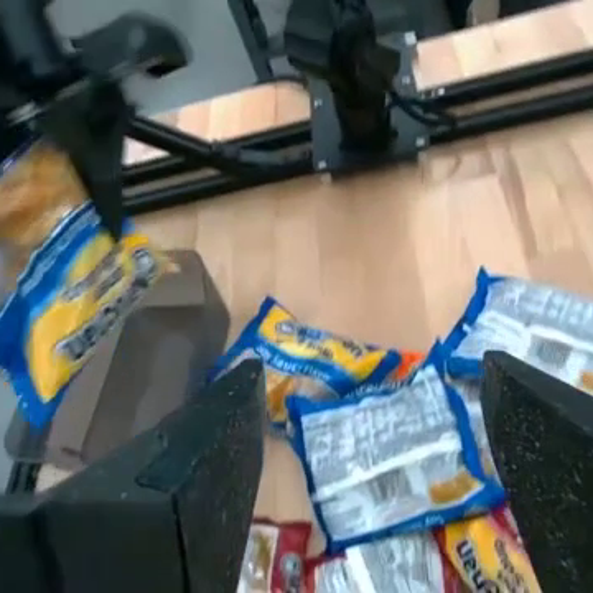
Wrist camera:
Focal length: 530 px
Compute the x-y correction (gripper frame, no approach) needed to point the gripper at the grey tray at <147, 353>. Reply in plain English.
The alignment correction needed for the grey tray at <147, 353> in the gripper's frame is 6.5 inches left and 6.4 inches down.
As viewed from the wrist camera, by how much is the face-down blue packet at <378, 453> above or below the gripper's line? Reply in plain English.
In the end effector's frame, the face-down blue packet at <378, 453>'s up/down displacement from the approach line is 6.9 inches down.
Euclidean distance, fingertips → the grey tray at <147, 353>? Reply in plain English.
The separation between the fingertips and the grey tray at <147, 353> measures 16.1 inches.
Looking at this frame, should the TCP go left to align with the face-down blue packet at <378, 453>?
nope
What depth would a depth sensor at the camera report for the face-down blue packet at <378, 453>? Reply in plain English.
The depth of the face-down blue packet at <378, 453> is 14.4 inches.
